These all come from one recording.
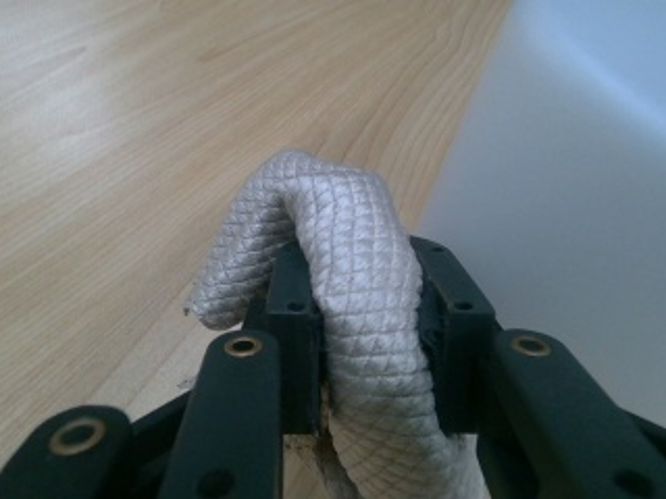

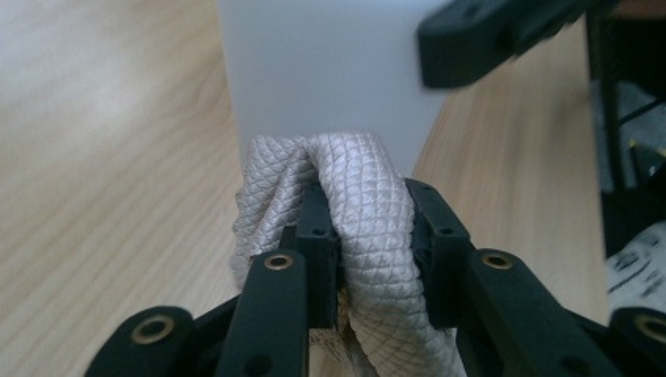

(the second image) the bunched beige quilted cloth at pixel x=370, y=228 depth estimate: 79 millimeters
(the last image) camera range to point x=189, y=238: 163 millimeters
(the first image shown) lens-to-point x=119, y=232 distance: 177 millimeters
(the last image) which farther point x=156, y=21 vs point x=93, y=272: point x=156, y=21
